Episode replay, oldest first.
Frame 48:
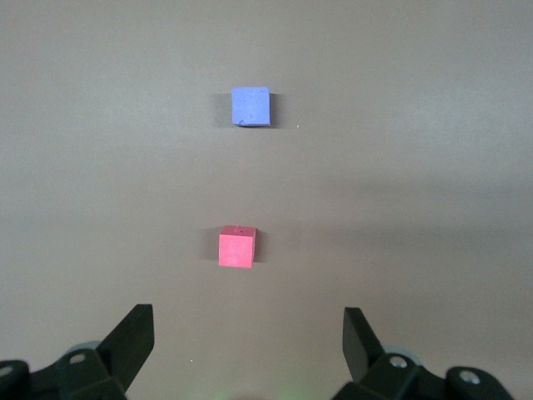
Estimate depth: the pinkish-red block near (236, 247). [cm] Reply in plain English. About 57.4 cm.
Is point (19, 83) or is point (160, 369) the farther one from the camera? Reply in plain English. I'd go with point (160, 369).
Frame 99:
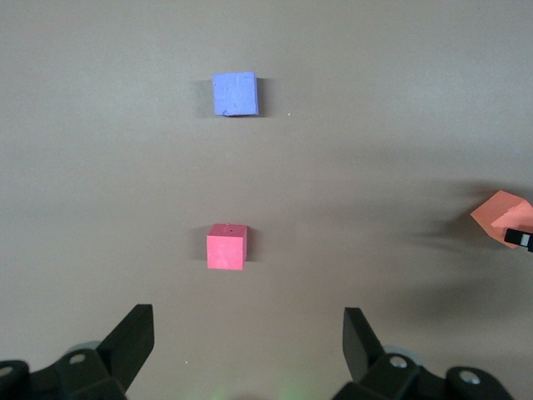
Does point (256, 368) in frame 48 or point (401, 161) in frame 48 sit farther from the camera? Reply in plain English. Point (256, 368) in frame 48 is the farther one.
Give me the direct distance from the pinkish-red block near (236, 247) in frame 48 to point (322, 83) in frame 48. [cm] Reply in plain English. Roughly 33.0 cm in a straight line.
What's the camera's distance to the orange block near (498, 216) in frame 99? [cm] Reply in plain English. About 50.0 cm.
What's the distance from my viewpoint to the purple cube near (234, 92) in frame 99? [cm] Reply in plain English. It's about 47.0 cm away.
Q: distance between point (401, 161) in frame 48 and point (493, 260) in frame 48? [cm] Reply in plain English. Estimated: 27.1 cm.
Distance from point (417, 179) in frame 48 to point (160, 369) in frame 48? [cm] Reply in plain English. Close to 65.5 cm.
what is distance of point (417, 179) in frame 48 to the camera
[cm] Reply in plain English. About 59.5 cm.
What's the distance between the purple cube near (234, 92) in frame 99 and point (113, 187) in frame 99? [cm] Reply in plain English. About 28.1 cm, straight-line.
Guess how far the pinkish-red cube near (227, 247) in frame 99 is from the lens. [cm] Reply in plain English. 53.2 cm or so.
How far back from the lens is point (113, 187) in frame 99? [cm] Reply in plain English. Around 57.1 cm.
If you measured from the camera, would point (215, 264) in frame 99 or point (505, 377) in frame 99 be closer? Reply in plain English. It looks like point (215, 264) in frame 99 is nearer.
